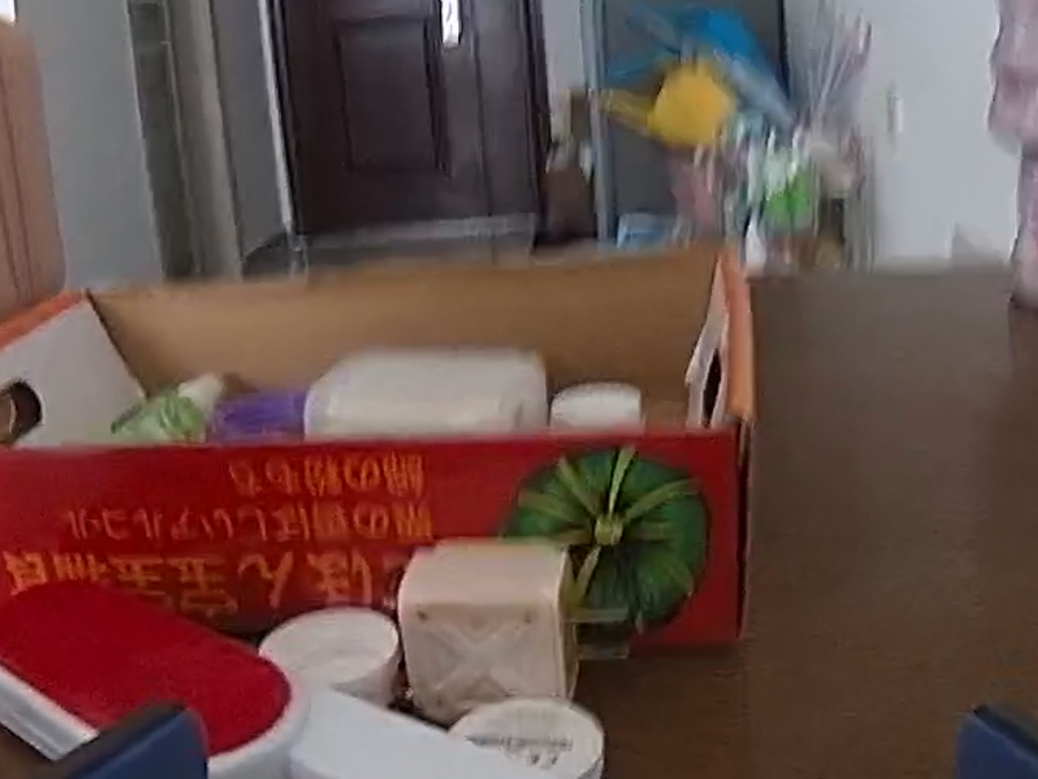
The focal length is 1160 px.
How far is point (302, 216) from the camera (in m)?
4.96
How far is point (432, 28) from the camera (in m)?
4.69
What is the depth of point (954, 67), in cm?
156.4
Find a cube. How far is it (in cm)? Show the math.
Pixel: (491, 625)
Edges: (400, 634), (574, 628)
Size in pixels = √((574 - 400)² + (634 - 628)²) = 174 px
True size ≈ 4.6 cm
Distance = focal length · true size / size in pixels = 1160 · 4.6 / 174 = 30.7 cm
